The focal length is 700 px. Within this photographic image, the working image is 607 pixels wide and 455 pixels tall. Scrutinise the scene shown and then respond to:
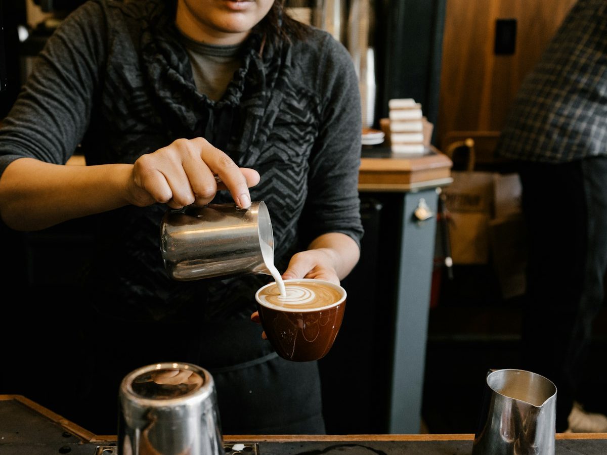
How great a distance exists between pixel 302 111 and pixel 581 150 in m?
1.34

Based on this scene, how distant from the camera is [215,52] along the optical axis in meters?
1.29

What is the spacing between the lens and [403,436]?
103cm

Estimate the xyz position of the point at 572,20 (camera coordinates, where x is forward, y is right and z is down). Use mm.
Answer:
(2450, 922, -710)

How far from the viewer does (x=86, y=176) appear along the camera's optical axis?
1.02 meters

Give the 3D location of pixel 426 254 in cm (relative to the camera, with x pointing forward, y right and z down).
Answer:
(219, 38, 8)

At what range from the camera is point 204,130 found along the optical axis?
49.6 inches

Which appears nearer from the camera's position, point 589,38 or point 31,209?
point 31,209

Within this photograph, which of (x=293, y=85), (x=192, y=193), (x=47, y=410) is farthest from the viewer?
(x=293, y=85)

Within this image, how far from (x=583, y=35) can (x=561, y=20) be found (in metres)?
0.71

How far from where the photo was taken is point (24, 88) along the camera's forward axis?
1203mm

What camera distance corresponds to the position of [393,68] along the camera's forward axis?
2.43m

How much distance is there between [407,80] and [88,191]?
5.46 ft

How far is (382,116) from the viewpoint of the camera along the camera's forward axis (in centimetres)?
254

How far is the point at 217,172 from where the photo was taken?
0.89 meters

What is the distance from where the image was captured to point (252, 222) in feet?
3.08

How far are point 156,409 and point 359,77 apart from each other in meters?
2.12

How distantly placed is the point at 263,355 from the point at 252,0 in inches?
25.8

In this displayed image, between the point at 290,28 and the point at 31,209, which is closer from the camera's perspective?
the point at 31,209

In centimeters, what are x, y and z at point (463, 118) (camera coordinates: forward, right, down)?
(311, 70, -48)

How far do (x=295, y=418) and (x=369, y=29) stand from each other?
165 cm

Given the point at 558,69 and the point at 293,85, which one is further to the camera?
the point at 558,69

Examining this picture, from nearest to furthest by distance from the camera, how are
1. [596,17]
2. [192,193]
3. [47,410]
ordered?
[192,193] < [47,410] < [596,17]
